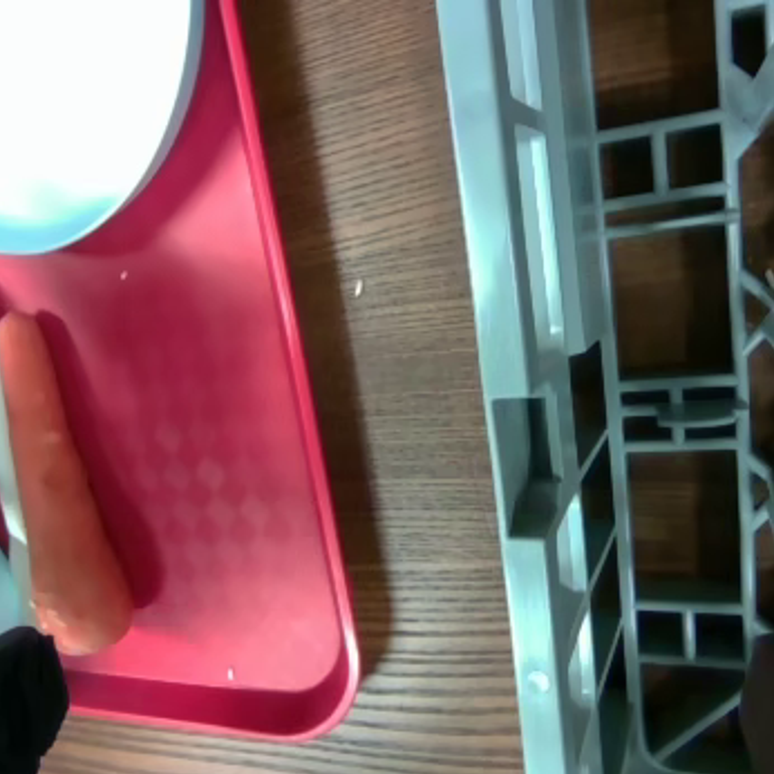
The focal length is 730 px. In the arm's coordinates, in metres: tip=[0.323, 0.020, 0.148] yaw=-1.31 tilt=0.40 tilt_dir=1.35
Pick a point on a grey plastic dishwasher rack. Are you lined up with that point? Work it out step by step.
Grey plastic dishwasher rack: pixel (537, 336)
Going straight down, the gripper lands at: (494, 509)
Offset right in the picture ≈ 0.005 m
Offset up in the picture ≈ 0.035 m
Picture right, in the arm's axes = (cos(yaw), sin(yaw)) = (cos(-1.31), sin(-1.31)) = (0.258, -0.966)
Picture up, in the arm's axes = (-sin(yaw), cos(yaw)) = (0.966, 0.258)
Move = offset right × picture right + offset up × picture up = 0.005 × (0.258, -0.966) + 0.035 × (0.966, 0.258) = (0.035, 0.004) m
New position = tip + move = (0.323, 0.020) + (0.035, 0.004) = (0.358, 0.024) m
Length of the move = √(0.035² + 0.004²) = 0.035 m
Lined up (within 0.02 m)? 0.035 ≥ 0.02, so no
